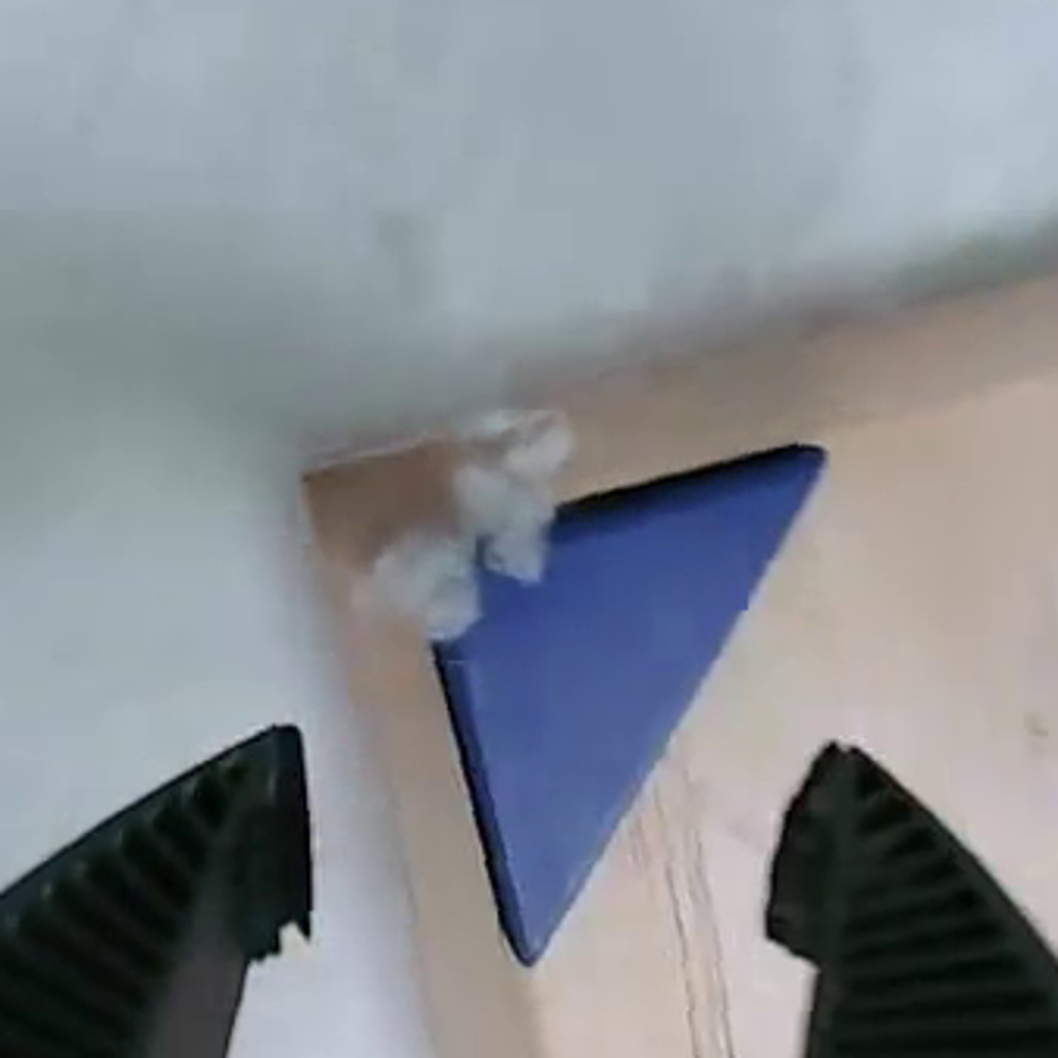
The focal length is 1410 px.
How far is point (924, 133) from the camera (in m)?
0.158
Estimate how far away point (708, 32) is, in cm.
15.3
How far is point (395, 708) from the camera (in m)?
0.156
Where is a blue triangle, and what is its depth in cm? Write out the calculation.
Position in the image: (630, 633)
Edges: (482, 595), (685, 714)
Apparent size = sqrt((685 - 482)^2 + (714 - 595)^2) = 235 px
Physical size: about 2.8 cm
Depth = focal length * physical size / apparent size = 1410 * 2.8 / 235 = 16.8 cm
